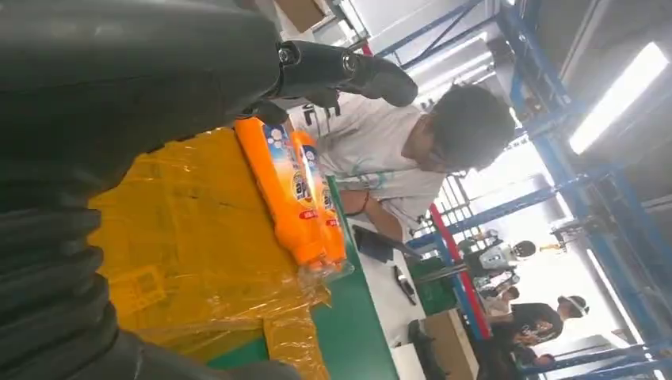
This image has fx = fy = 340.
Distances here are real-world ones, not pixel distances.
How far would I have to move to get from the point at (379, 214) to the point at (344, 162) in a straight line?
0.197 metres
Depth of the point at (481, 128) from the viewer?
0.768 metres
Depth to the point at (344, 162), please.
1.007 metres
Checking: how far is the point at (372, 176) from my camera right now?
1.037 metres
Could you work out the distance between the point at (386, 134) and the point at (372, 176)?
0.139 metres
